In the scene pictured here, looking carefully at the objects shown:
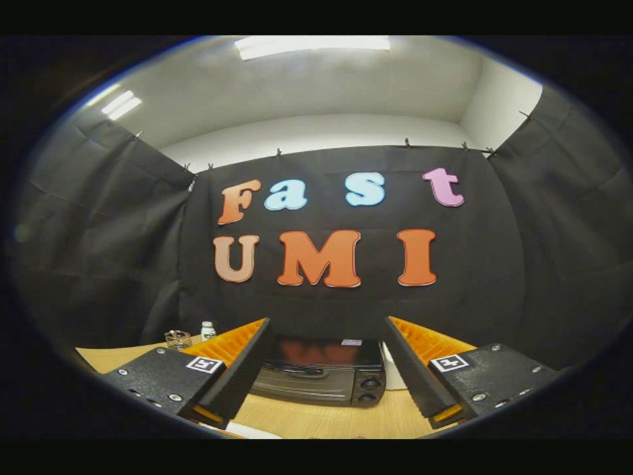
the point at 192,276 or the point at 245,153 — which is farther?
the point at 245,153

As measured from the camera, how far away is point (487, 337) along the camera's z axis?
0.625 meters

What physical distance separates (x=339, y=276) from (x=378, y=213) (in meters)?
0.364

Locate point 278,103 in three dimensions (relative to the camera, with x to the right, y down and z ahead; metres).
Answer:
(-0.454, -1.714, 1.876)

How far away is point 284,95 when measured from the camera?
176.7cm

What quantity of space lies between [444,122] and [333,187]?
2.186m

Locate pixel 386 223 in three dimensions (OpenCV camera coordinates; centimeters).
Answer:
(30.7, -6.9, 89.7)

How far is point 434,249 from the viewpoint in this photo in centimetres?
81.7

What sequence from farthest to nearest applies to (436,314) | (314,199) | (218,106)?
(218,106) → (314,199) → (436,314)

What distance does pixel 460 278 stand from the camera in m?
0.751

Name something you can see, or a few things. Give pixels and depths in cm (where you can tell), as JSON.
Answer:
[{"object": "toaster oven", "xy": [319, 377]}, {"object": "black cloth wall", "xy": [496, 264], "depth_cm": 71.7}, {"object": "small clear container", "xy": [178, 339]}, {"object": "wooden table", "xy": [324, 418]}, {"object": "long lamp", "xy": [312, 45]}]

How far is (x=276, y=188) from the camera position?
1095mm

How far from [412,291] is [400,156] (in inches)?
31.51

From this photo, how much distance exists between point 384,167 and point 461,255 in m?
0.631

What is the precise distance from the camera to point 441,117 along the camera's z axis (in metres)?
1.846

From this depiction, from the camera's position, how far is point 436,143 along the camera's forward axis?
1.758 meters

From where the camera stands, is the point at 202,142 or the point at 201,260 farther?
the point at 202,142

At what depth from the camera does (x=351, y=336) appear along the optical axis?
30.96 inches
